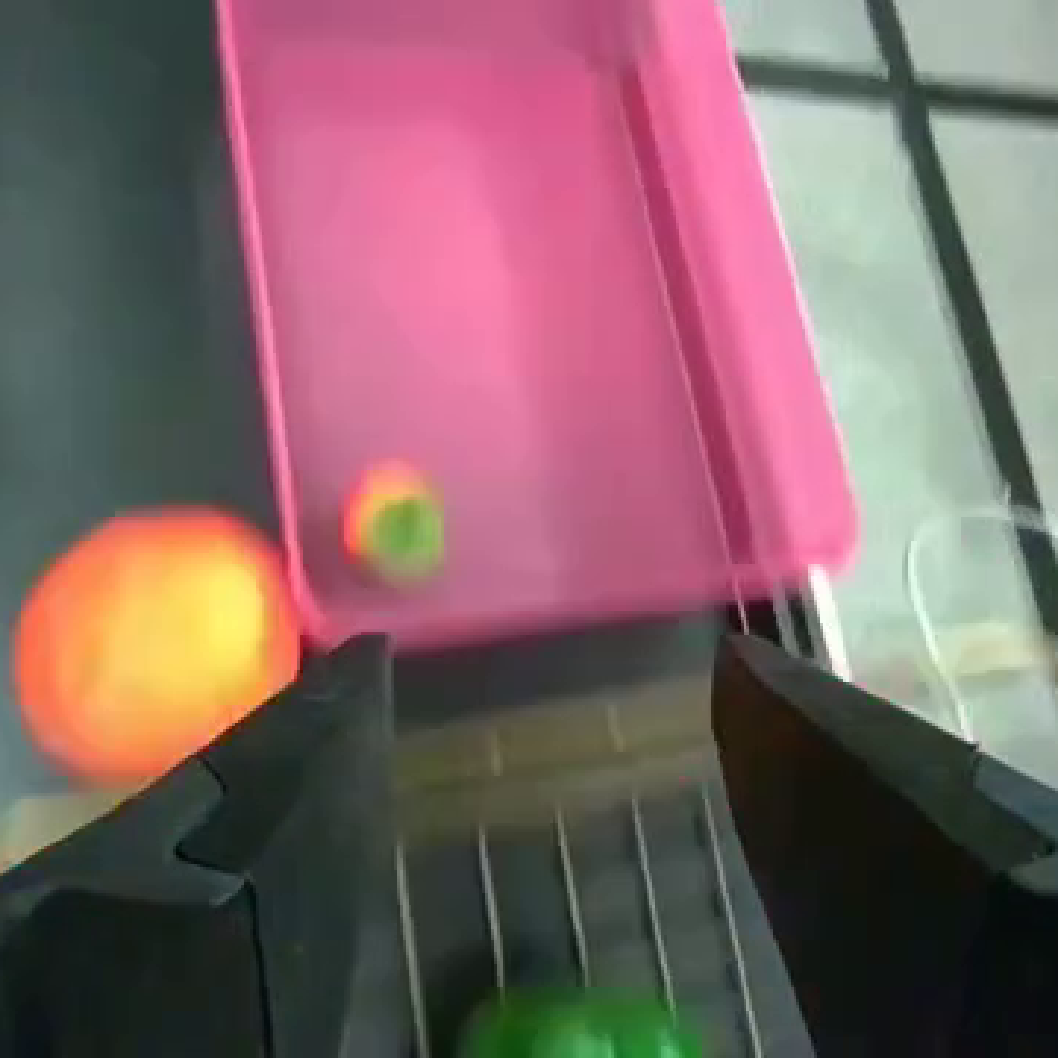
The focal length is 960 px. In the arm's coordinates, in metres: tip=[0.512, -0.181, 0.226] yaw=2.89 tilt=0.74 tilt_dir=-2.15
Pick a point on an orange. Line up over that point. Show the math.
Orange: at (154, 639)
Going straight down, the gripper lands at: (330, 794)
Error right in the image ≈ -0.055 m
Error up in the image ≈ 0.032 m
Image right, in the arm's axes = (cos(yaw), sin(yaw)) = (cos(2.89), sin(2.89)) = (-0.969, 0.249)
Image up, in the arm's axes = (-sin(yaw), cos(yaw)) = (-0.249, -0.969)
Move = error right × image right + error up × image up = -0.055 × (-0.969, 0.249) + 0.032 × (-0.249, -0.969) = (0.045, -0.045) m
Goal = tip + move = (0.512, -0.181) + (0.045, -0.045) = (0.557, -0.226) m
Length of the move = √(0.045² + (-0.045)²) = 0.064 m
Already lined up (within 0.02 m)? 0.064 ≥ 0.02, so no
